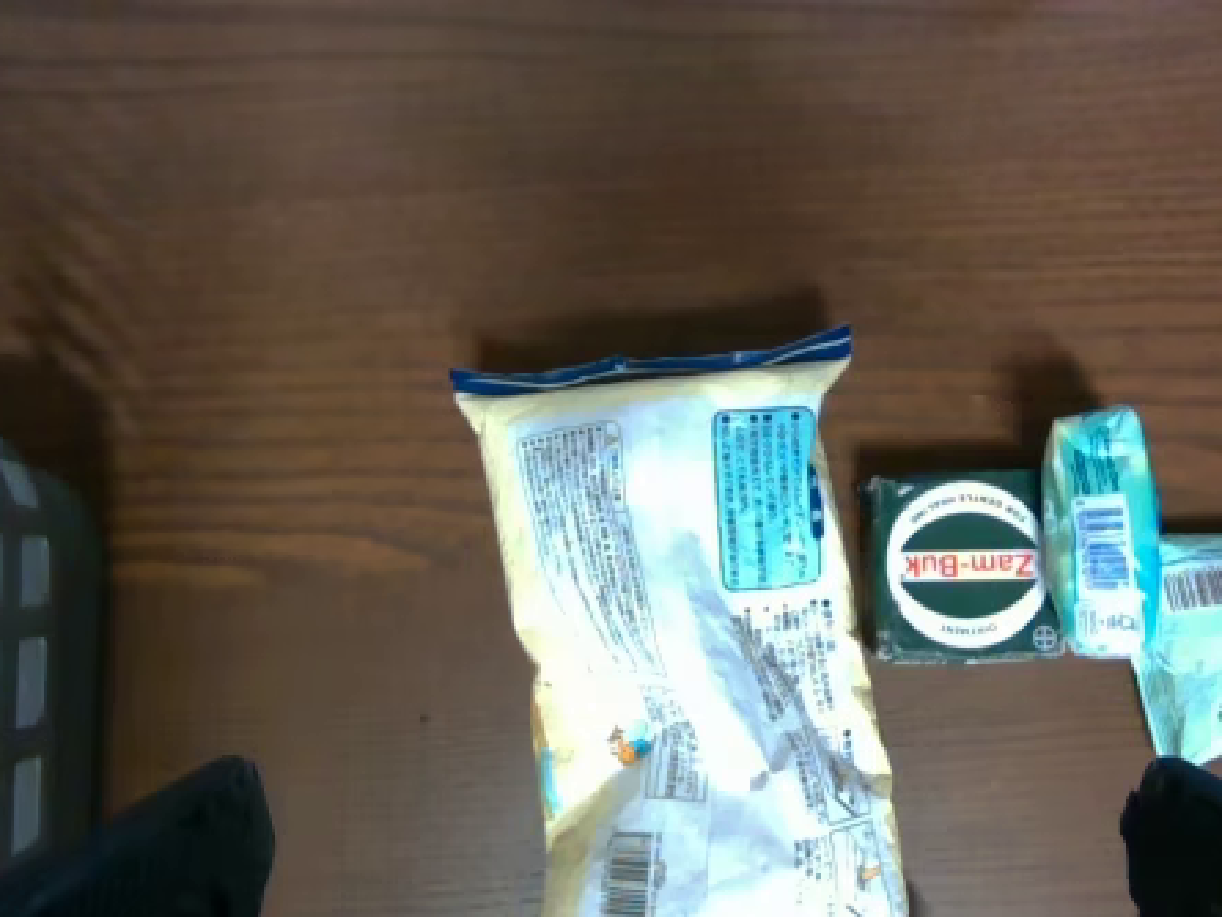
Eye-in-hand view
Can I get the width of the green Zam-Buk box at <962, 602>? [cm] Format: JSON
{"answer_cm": 5.5}
